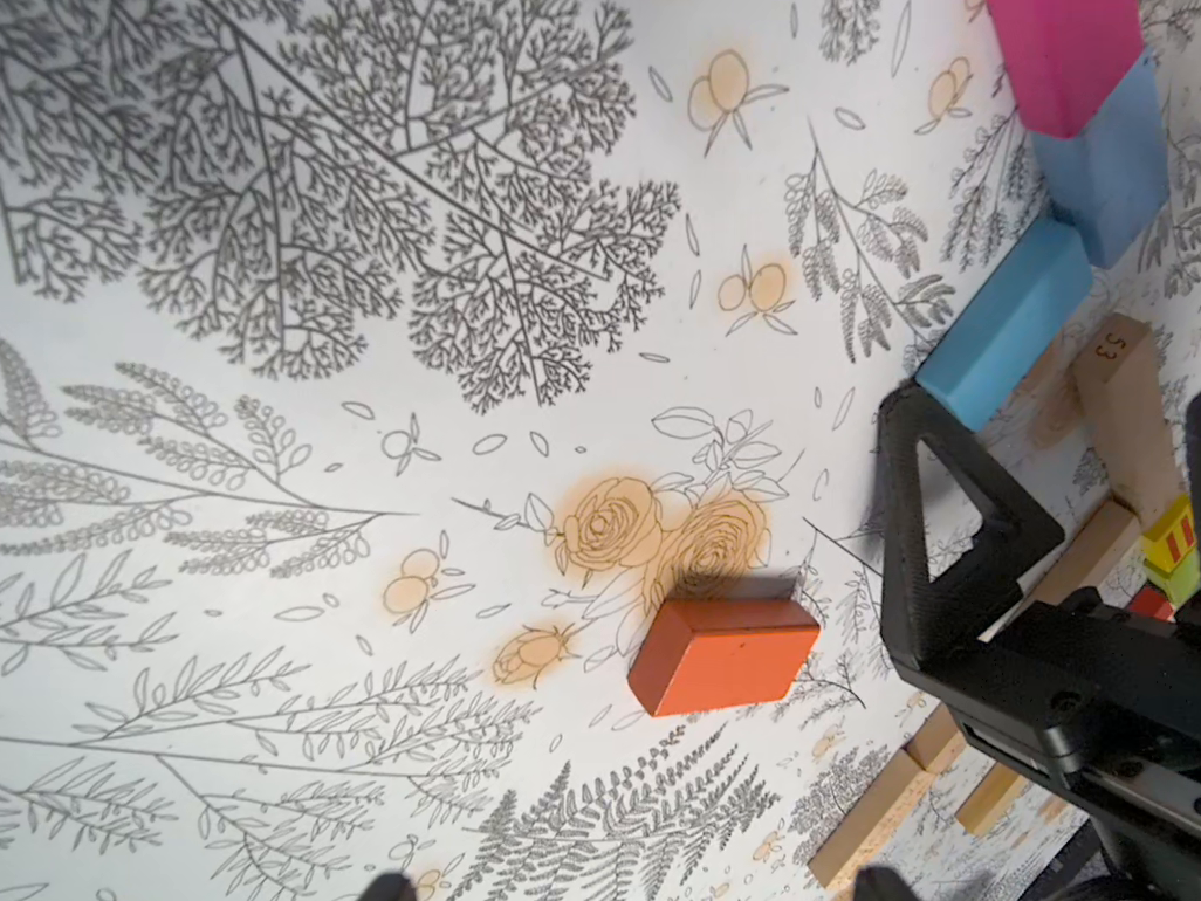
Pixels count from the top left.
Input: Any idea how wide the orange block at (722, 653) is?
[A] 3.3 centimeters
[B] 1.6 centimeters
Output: [A]
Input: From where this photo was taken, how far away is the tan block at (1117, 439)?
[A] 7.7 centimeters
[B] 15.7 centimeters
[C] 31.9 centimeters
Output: [C]
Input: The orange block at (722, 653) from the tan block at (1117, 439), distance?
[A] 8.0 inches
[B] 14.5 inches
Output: [A]
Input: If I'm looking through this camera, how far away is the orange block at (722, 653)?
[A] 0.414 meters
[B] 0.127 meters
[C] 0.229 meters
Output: [C]
